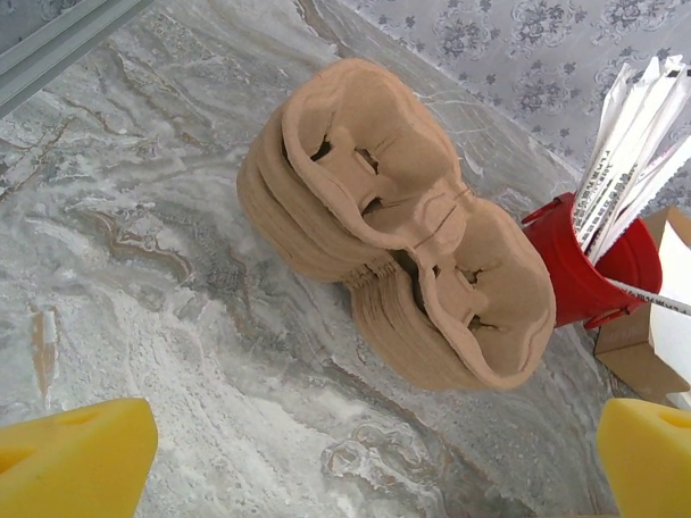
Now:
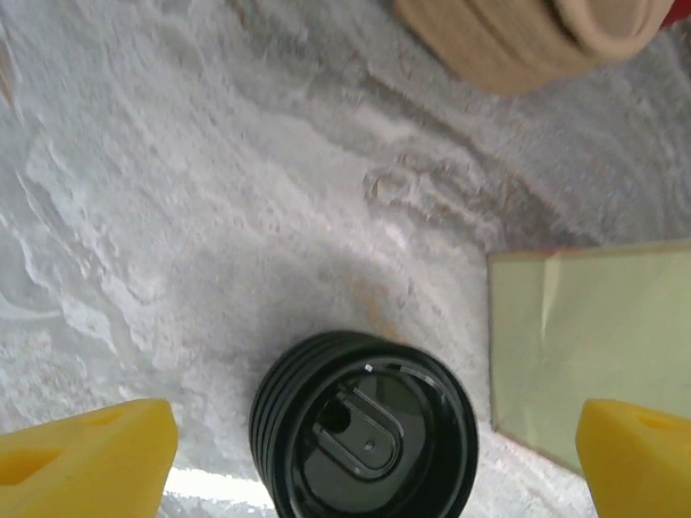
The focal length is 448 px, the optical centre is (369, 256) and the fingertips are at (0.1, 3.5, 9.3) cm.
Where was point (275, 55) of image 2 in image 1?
[260, 349]
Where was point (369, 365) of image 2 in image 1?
out of view
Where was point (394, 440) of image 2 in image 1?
out of view
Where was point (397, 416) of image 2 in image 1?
out of view
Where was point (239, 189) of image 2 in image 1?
[214, 465]
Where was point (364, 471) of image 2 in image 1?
out of view
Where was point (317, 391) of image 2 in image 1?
out of view
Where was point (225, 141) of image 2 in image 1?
[209, 422]
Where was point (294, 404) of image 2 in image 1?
out of view
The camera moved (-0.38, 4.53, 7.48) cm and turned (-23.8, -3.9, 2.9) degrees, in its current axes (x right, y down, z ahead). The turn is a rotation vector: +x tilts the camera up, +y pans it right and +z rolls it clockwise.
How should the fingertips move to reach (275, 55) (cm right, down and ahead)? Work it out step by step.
In image 1: (260, 349)
Lens distortion: small
With the camera's turn undone = (260, 349) rotated by (23.8, 3.9, -2.9) degrees = (292, 165)
Shift in y = 165 − 55 = 110 px
Pixels from centre = 165 − 256 = -91 px
Depth = (focal length × move down − pixels from centre × move ahead) ÷ shift = (448 × 4.53 − (-91) × 7.48) ÷ 110 = (2029.44 − (-680.68)) ÷ 110 = 2710.12 ÷ 110 = 24.6 cm
Right of the camera ≈ -5.2 cm
Down from the camera ≈ -11.2 cm
Offset = (right, down, depth) − fingertips = (-5.2, -11.2, 24.6) − (0.1, 3.5, 9.3) = (-5.3, -14.7, 15.3) cm
Would the fingertips close on that exact spot? no
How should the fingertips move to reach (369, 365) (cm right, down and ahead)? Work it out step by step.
In image 1: out of view, so can't triangulate
Depth by eye ≈ 18.9 cm
Right of the camera = (x − centre x) × depth ÷ focal length = (369 − 369) × 18.9 ÷ 448 = 0.0 cm
Down from the camera = (y − centre y) × depth ÷ focal length = (365 − 256) × 18.9 ÷ 448 = 4.6 cm
Offset = (right, down, depth) − fingertips = (0.0, 4.6, 18.9) − (0.1, 3.5, 9.3) = (-0.1, 1.1, 9.6) cm
Would the fingertips close on that exact spot? no
